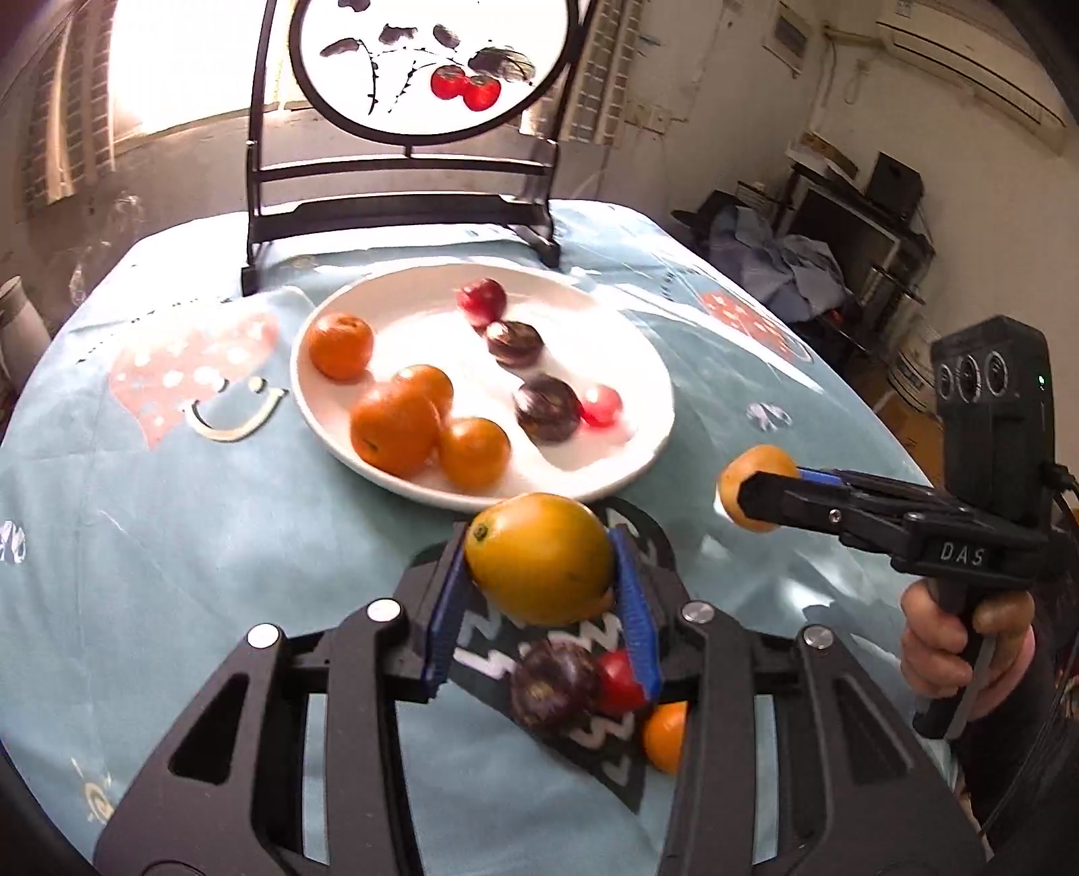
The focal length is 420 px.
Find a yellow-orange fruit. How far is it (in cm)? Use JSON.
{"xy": [539, 560], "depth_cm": 9.6}
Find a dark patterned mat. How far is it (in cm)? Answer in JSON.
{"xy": [607, 755], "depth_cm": 13.8}
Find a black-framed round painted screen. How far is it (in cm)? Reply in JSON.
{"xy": [403, 195], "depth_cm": 39.9}
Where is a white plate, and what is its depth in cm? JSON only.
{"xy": [647, 445], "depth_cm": 23.6}
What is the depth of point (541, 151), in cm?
43.2
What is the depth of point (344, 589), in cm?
16.7
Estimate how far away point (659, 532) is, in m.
0.230
